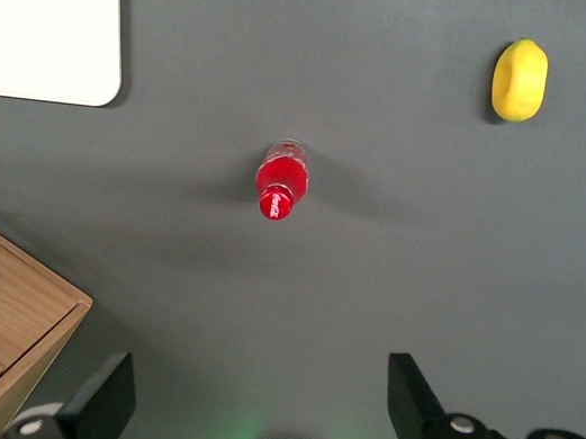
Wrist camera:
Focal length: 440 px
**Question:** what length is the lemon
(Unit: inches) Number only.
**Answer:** 3.4

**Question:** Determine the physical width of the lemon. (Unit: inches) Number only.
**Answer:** 2.0

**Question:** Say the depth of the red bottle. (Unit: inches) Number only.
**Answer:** 15.4

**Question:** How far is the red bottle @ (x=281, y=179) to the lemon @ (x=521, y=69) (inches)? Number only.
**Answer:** 11.1

